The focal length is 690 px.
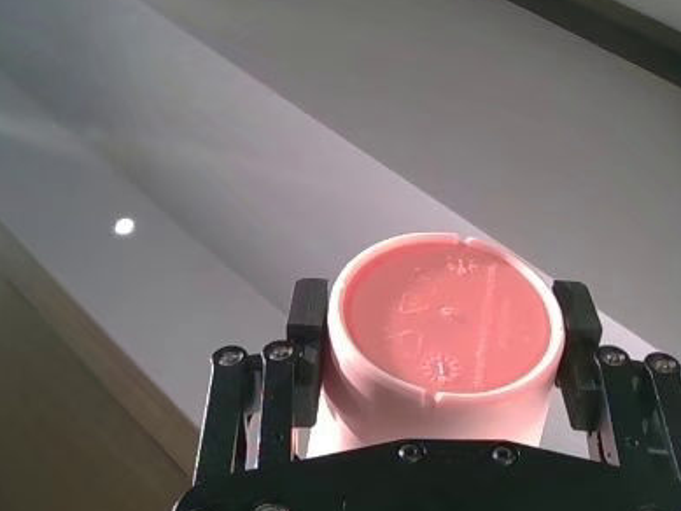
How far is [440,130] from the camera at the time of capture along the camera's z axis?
775 mm

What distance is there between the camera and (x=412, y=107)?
79.8cm

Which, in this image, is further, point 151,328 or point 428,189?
point 151,328

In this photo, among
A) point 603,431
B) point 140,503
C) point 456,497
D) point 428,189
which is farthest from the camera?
point 140,503

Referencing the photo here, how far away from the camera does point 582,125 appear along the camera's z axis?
786mm

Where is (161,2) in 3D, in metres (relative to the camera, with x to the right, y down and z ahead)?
(-0.239, -0.341, 0.930)

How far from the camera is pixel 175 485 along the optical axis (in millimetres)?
1226

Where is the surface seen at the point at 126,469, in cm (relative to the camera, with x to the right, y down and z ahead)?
(-37.0, 37.2, 125.1)

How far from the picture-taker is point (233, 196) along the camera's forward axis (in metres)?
1.089

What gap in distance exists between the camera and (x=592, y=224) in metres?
0.692

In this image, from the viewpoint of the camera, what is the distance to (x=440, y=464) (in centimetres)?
11.6

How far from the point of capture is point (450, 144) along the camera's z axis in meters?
0.761

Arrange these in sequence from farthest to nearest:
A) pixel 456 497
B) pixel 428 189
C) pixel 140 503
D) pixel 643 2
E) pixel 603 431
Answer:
1. pixel 140 503
2. pixel 643 2
3. pixel 428 189
4. pixel 603 431
5. pixel 456 497

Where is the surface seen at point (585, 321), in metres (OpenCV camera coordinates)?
(0.059, 0.016, 0.162)

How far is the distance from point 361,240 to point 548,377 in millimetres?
726

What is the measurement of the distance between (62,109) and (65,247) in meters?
0.292

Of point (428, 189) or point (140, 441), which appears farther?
point (140, 441)

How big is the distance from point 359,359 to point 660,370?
0.065m

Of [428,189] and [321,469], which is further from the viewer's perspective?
[428,189]

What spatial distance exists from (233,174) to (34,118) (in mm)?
767

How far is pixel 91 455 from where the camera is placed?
1.266 m

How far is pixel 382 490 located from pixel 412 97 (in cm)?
74.0

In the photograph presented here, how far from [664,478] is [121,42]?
1063 mm
